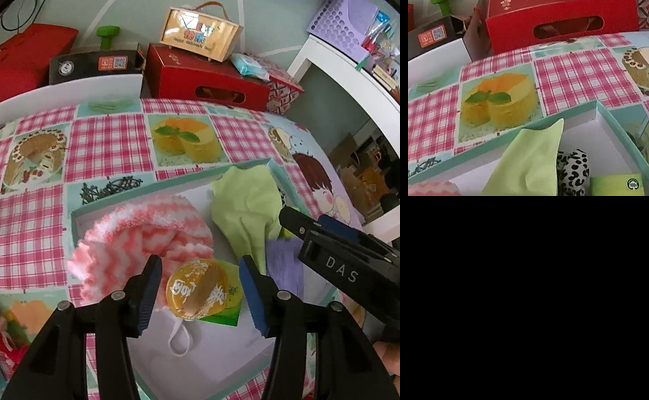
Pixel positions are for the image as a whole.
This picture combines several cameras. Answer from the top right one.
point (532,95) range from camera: 28.6 centimetres
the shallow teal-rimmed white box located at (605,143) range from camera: 21.1 centimetres
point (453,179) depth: 22.1 centimetres
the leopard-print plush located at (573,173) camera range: 14.8 centimetres
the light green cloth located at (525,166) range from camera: 18.2 centimetres
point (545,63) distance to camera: 32.6 centimetres
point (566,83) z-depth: 28.8 centimetres
